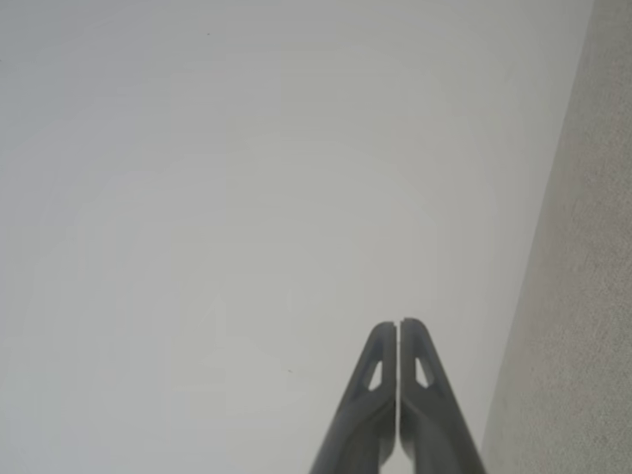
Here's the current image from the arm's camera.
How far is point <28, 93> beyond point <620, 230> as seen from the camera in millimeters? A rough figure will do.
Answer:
317
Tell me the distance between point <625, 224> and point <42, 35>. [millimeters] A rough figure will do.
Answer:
595
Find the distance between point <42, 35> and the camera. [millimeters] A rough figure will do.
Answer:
515
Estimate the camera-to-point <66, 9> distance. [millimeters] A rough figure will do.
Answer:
502
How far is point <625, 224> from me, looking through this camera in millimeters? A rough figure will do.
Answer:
220
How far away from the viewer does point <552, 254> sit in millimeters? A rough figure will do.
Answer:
340
